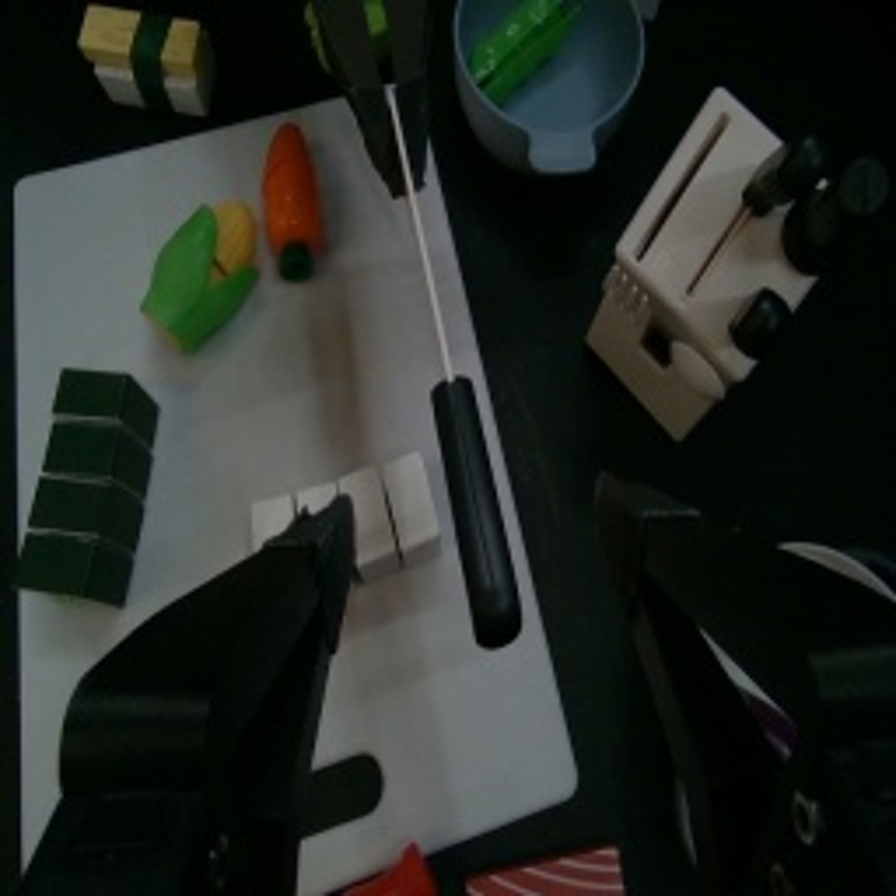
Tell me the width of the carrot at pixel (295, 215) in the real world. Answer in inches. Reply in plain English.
Maybe 1.3in.
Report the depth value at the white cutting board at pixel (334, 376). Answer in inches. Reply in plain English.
Looks like 13.1in.
